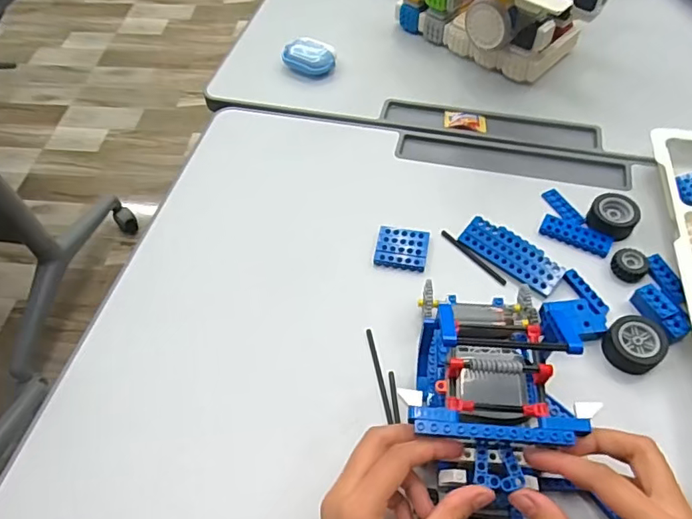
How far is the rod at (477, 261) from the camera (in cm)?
48.2
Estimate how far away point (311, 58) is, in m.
0.637
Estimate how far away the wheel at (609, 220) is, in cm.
48.8
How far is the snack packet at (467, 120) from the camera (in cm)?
58.9
